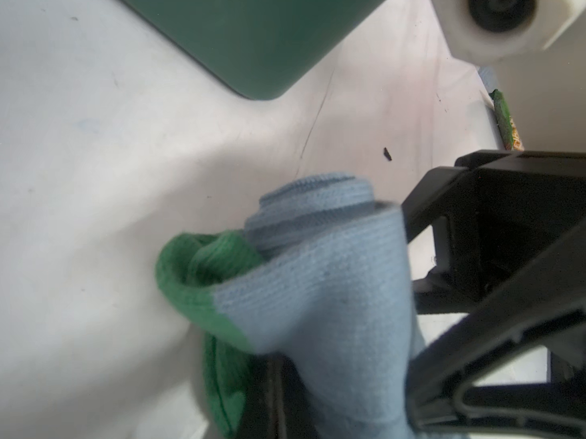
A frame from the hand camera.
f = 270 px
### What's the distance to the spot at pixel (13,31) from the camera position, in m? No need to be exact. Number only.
0.07

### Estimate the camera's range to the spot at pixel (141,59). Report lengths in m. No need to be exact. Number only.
0.10

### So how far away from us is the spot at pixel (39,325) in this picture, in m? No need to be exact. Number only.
0.07

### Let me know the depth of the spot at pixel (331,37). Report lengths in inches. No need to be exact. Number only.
4

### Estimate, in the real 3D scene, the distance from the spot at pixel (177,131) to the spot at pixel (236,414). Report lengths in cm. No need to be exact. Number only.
9

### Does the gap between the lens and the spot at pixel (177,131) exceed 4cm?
yes

